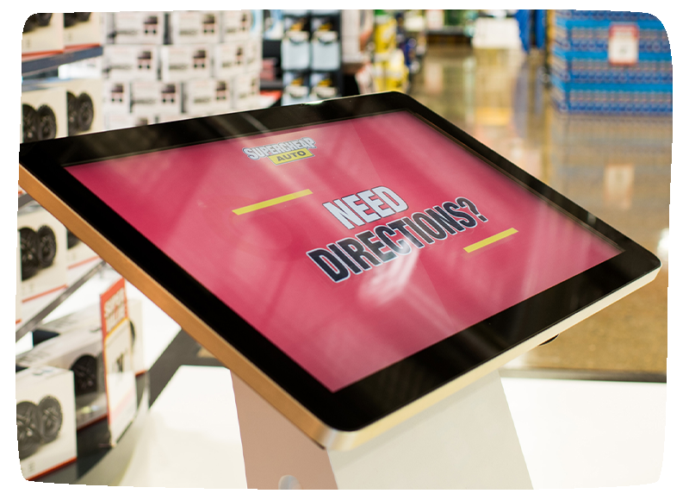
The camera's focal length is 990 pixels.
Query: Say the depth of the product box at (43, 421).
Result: about 193.5 cm
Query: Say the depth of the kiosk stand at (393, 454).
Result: about 120.4 cm
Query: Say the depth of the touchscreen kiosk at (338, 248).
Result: about 116.9 cm
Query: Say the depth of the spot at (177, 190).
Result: about 117.0 cm
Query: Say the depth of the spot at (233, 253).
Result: about 112.6 cm
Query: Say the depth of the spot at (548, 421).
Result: about 217.2 cm
